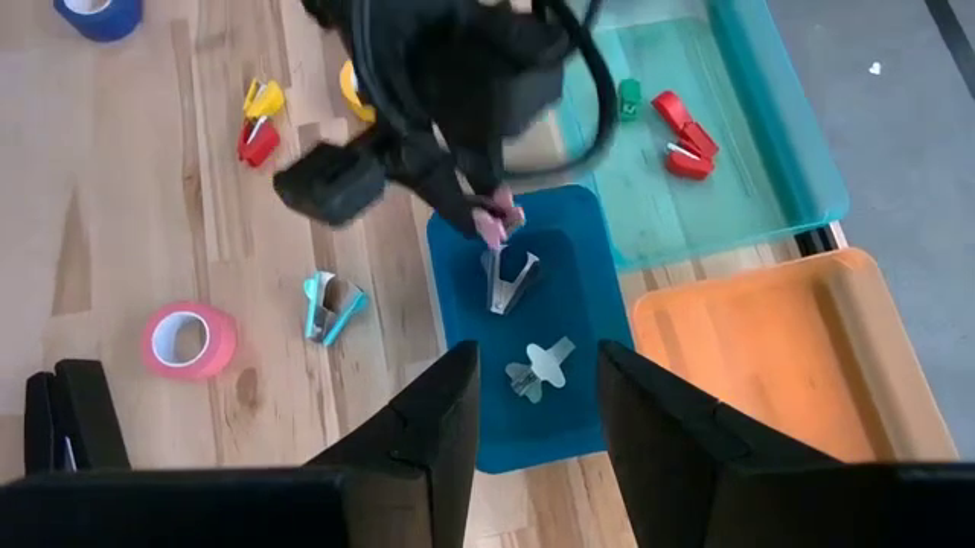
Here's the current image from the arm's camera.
For the fingers to line up with the blue bin at pixel (570, 306), the hand should shift fifty millimetres right.
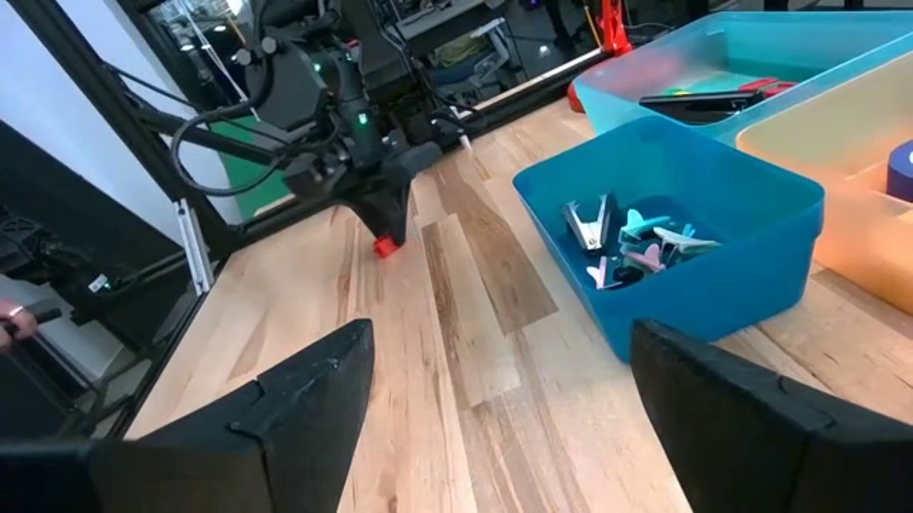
For the fingers to line up with the blue bin at pixel (749, 204), the hand should shift one hundred sixty-three millimetres right.
